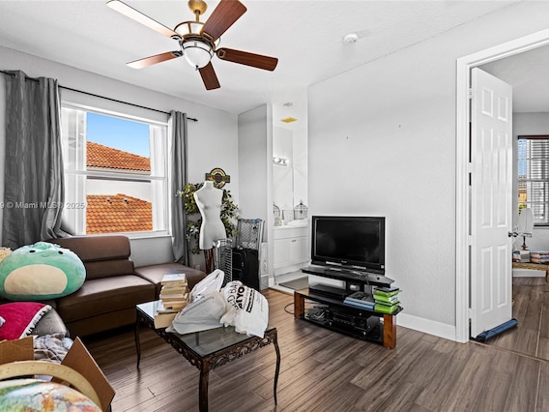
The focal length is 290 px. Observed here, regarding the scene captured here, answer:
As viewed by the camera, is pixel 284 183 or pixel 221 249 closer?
pixel 221 249

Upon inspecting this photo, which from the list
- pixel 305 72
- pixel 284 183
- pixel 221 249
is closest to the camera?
pixel 305 72

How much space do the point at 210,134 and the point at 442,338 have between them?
3826mm

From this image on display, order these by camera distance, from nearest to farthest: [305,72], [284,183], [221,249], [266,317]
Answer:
[266,317], [305,72], [221,249], [284,183]

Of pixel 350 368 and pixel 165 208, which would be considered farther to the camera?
pixel 165 208

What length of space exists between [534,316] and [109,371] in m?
4.03

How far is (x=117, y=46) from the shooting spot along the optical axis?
2.72 m

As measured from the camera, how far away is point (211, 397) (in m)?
1.81

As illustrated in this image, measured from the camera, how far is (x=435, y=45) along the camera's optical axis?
2.65 meters

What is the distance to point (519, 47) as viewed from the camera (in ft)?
7.32

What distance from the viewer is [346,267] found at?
2.97 metres

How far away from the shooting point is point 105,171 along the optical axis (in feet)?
11.4

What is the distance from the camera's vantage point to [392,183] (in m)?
2.95

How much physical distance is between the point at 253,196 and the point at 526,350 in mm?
3439

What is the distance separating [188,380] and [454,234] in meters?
2.43

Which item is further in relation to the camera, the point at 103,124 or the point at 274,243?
the point at 274,243

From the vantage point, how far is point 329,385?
6.32 ft

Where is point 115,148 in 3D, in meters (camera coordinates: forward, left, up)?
(3.59, 2.00, 0.72)

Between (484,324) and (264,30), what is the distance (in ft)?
10.6

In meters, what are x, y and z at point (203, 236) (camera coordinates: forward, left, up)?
(3.56, 0.88, -0.38)

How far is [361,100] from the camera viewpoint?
3.20 m

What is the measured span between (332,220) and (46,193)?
2959mm

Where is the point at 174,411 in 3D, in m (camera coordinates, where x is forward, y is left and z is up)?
(1.68, 0.59, -1.20)
